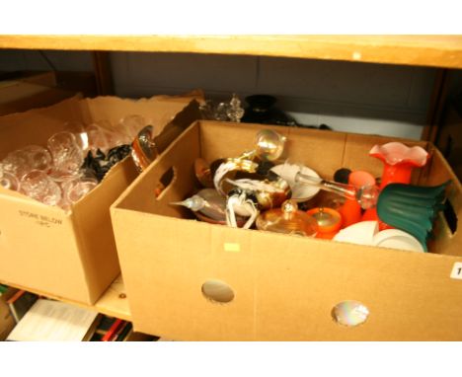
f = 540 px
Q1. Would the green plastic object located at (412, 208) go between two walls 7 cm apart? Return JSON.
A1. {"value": false}

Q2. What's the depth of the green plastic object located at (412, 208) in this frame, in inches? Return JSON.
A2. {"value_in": 34.3}

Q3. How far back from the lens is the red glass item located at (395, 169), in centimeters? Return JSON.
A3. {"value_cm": 92.8}

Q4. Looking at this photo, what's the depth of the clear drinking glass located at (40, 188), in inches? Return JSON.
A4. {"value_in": 39.1}

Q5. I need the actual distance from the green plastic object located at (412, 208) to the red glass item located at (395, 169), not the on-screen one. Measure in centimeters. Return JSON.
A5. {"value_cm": 8.7}

